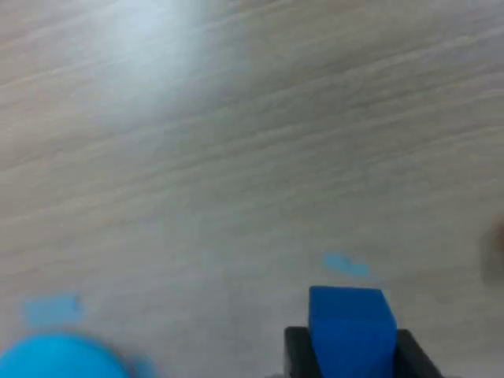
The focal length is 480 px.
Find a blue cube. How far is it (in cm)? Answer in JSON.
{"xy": [352, 322], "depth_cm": 14.4}
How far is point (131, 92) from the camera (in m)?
0.229
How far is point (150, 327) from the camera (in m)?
0.262
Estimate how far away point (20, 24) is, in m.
0.226
